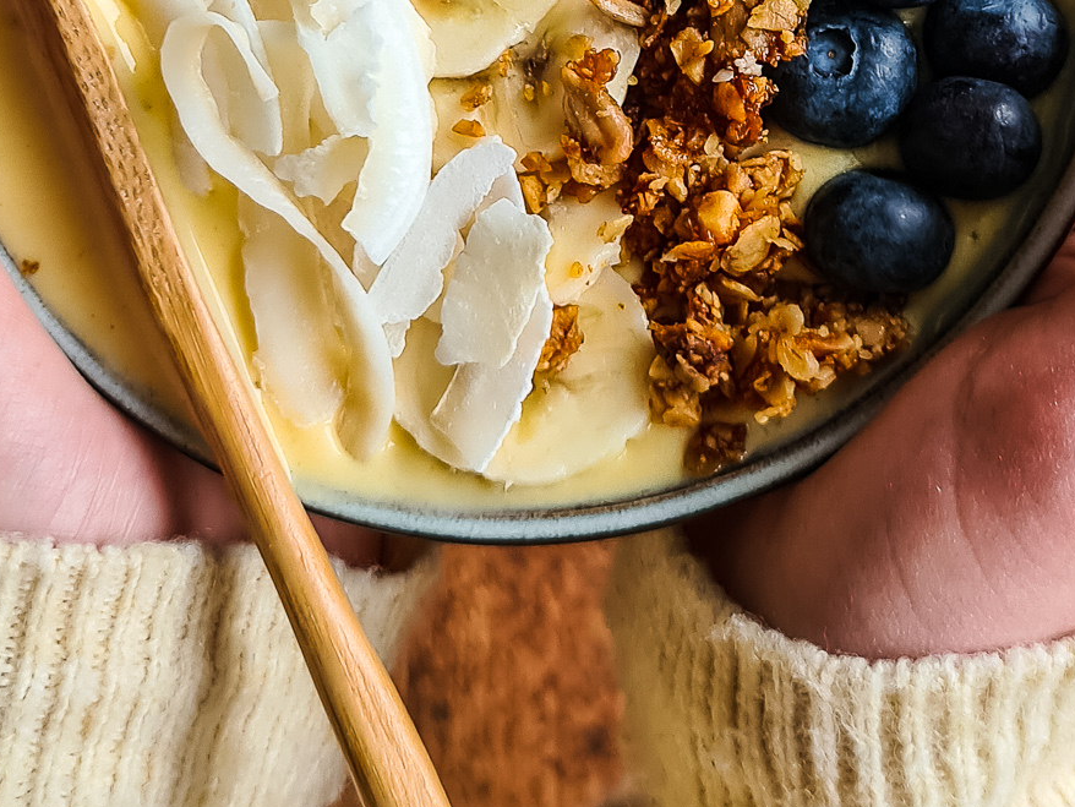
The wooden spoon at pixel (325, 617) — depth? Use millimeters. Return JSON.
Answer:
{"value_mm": 334}
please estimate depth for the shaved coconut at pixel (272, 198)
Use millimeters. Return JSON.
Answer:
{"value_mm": 339}
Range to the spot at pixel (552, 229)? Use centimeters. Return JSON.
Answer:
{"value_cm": 34.5}
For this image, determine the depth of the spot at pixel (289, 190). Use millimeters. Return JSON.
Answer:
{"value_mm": 341}
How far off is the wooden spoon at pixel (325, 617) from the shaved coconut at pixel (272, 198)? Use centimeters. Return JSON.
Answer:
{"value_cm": 4.8}
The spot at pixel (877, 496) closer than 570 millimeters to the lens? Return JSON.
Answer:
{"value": true}
